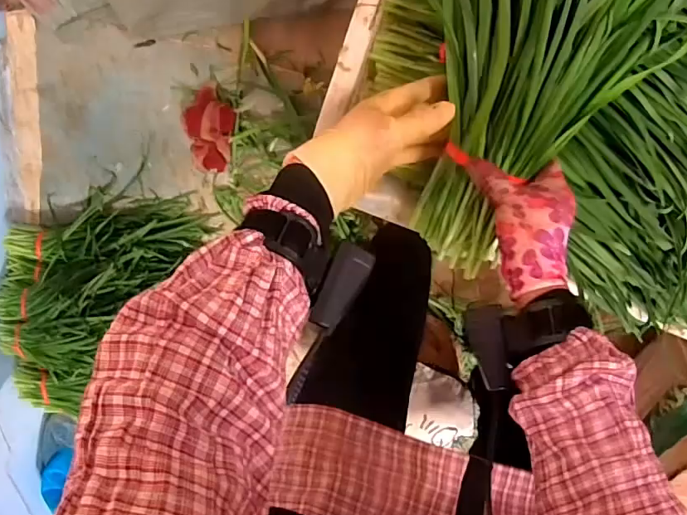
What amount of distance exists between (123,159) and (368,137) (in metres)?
0.70

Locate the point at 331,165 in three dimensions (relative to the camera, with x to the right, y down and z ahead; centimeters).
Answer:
(-1.0, -6.9, 38.6)

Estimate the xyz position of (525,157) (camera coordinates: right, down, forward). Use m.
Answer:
(0.154, -0.086, 0.412)

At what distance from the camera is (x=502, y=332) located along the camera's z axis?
39.6 cm

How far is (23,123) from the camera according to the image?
0.89m

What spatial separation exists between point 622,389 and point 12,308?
118.5 centimetres

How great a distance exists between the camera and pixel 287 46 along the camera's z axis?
31.32 inches

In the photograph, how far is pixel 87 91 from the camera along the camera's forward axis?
2.816 ft

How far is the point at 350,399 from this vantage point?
0.60m

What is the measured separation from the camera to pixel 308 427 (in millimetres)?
485

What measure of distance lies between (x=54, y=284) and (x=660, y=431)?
128.4 centimetres

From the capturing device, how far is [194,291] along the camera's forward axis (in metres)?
0.30

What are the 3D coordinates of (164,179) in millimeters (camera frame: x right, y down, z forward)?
(-343, -150, 939)

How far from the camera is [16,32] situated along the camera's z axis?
77.0cm

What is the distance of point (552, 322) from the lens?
1.189 feet
